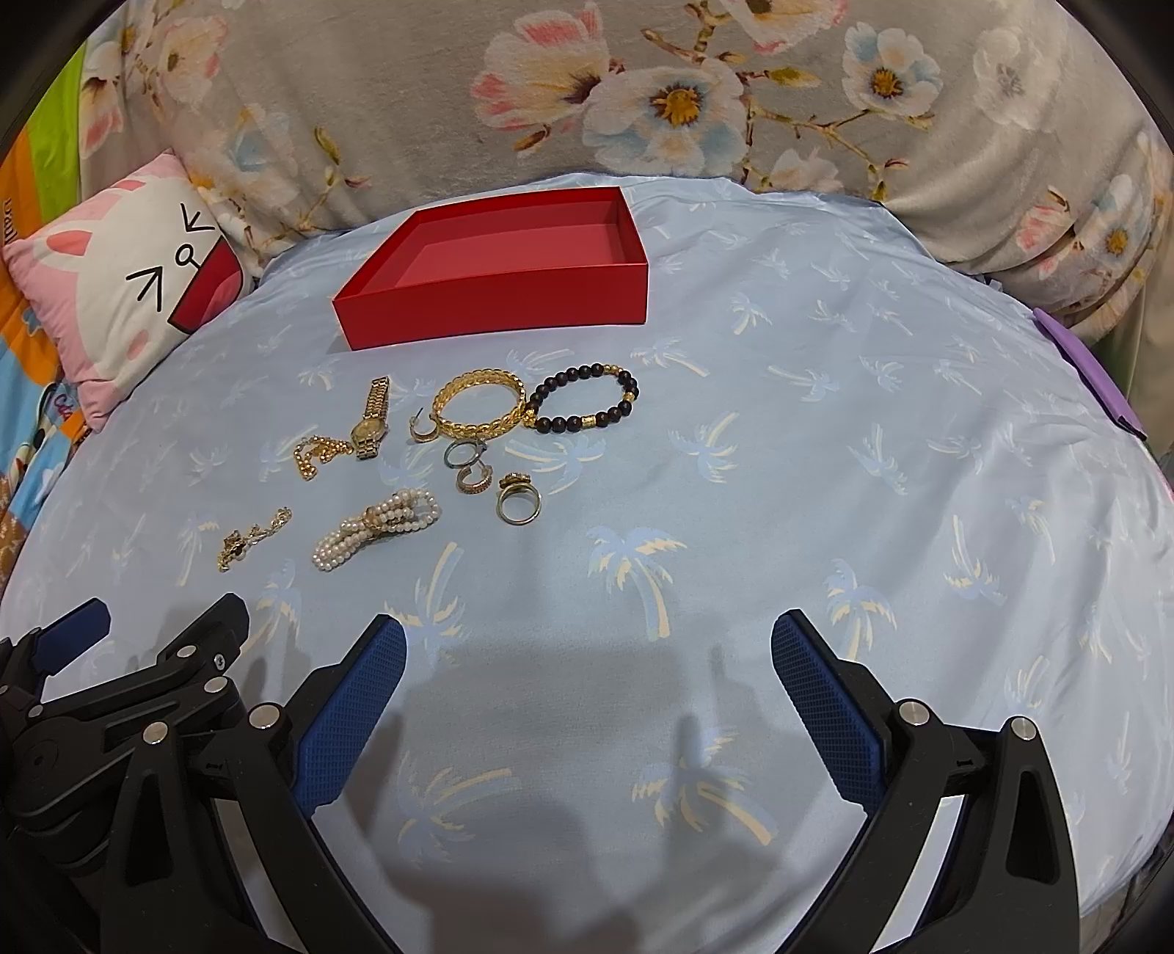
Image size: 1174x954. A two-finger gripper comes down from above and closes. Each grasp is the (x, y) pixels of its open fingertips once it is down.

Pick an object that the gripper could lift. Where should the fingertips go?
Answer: [[370, 498], [384, 553]]

